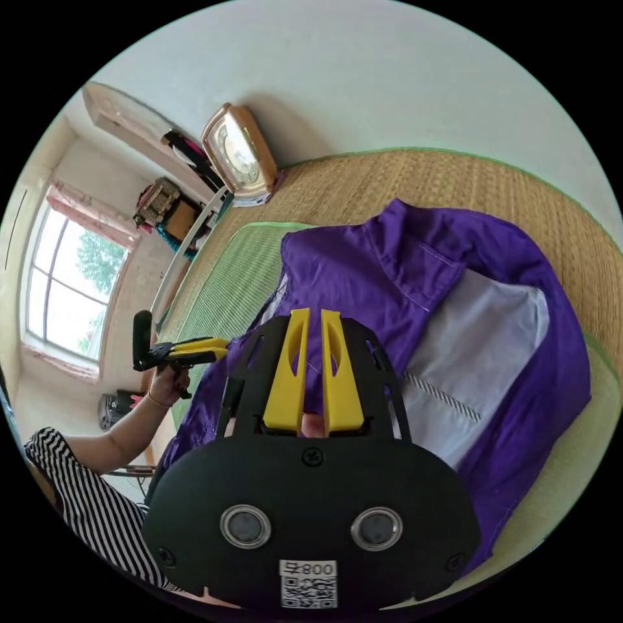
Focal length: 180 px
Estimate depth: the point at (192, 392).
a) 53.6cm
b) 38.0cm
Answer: b
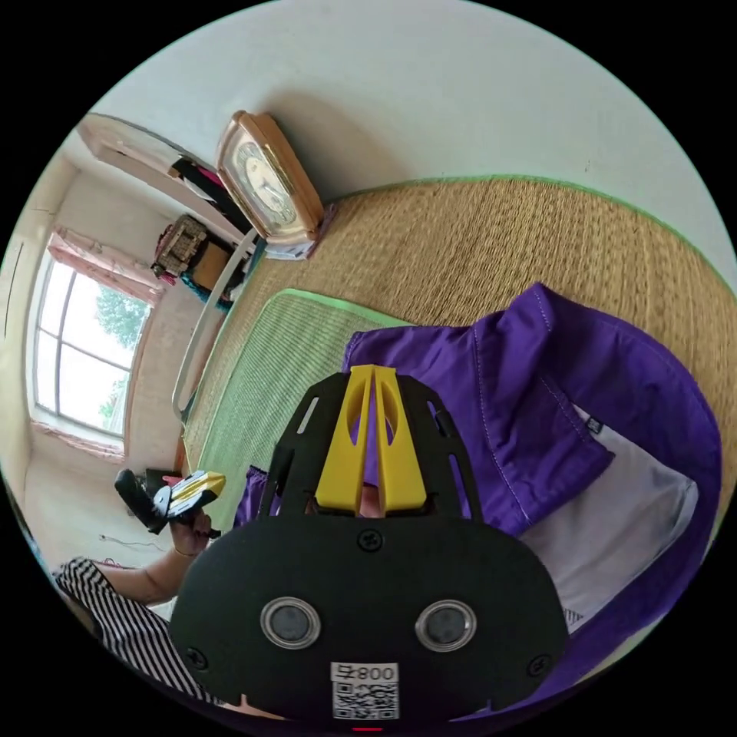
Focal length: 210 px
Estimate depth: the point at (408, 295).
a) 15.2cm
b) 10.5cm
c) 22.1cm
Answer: c
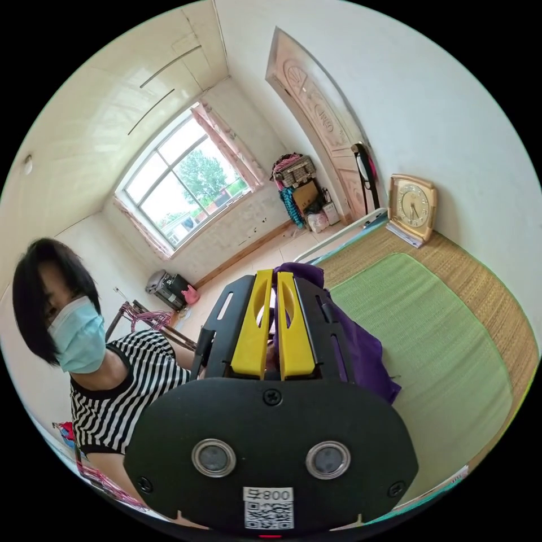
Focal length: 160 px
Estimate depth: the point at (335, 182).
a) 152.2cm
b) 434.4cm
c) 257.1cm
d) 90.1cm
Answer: a
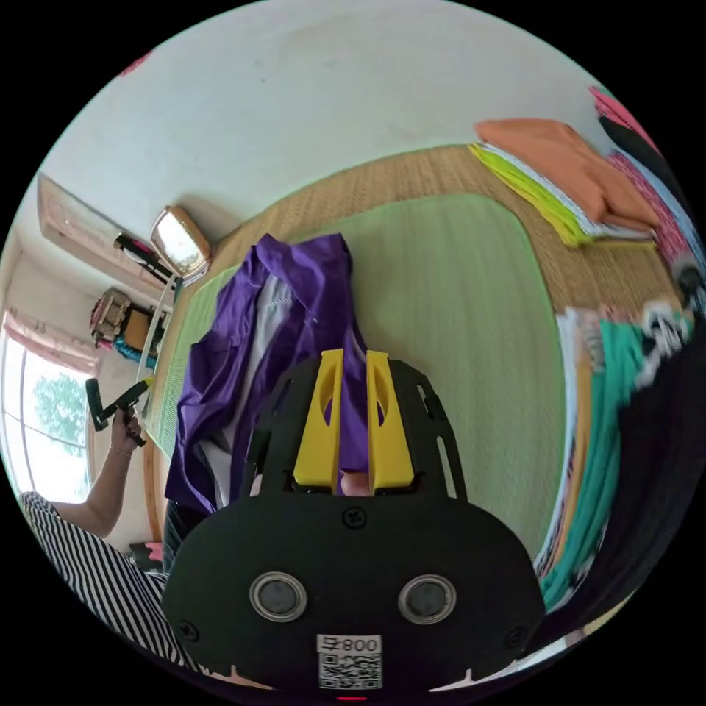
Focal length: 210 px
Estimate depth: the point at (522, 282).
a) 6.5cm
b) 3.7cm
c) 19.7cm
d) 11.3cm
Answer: c
